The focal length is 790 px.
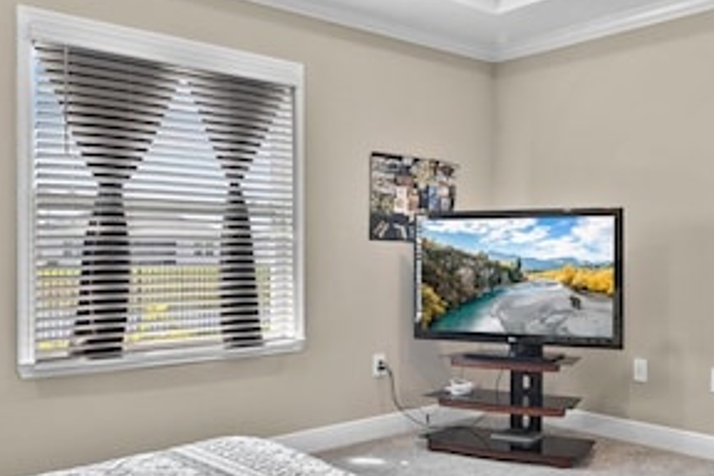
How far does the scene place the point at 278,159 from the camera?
4233 mm

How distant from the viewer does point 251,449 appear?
2.13m

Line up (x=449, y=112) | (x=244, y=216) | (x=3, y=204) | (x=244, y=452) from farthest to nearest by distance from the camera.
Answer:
(x=449, y=112)
(x=244, y=216)
(x=3, y=204)
(x=244, y=452)

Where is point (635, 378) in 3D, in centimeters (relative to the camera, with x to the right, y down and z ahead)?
(160, 80, 428)

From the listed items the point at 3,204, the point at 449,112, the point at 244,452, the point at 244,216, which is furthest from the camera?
the point at 449,112

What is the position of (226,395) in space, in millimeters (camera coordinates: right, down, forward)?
(-618, 784, 4017)

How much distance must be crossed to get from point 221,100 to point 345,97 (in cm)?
73

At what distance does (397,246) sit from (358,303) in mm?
431

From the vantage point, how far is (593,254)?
3880 mm

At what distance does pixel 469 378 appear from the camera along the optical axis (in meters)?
5.00

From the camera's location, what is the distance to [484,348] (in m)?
4.74

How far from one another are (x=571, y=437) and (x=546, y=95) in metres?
2.11

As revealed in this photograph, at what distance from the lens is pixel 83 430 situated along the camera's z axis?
143 inches

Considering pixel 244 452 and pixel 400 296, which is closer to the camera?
pixel 244 452

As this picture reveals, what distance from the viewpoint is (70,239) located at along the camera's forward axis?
363cm

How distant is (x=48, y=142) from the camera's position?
3593 mm

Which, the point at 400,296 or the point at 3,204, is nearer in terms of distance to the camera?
the point at 3,204

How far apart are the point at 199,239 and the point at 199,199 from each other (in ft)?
0.62

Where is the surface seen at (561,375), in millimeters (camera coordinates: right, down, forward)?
(1285, 864, 4749)

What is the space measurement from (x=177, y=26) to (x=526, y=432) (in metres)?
2.71

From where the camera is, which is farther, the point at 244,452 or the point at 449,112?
the point at 449,112

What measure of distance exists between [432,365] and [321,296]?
906 mm

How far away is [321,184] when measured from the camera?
437 centimetres
